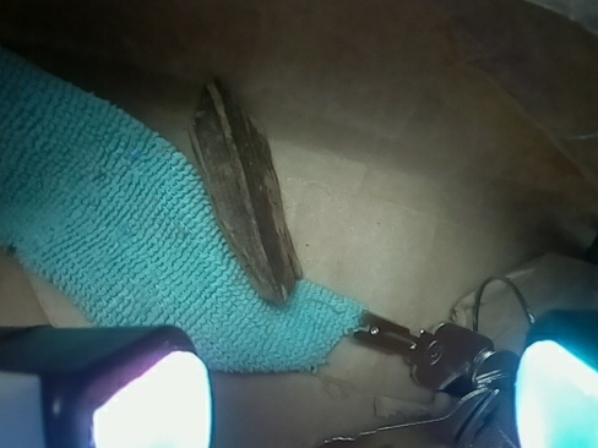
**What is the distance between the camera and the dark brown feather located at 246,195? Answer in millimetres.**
118 mm

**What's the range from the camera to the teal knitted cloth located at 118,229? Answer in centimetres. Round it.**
11 cm

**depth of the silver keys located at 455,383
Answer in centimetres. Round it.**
14 cm

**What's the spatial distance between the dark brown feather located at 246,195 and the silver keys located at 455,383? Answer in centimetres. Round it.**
9 cm

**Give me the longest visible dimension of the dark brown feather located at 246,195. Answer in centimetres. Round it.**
7 cm

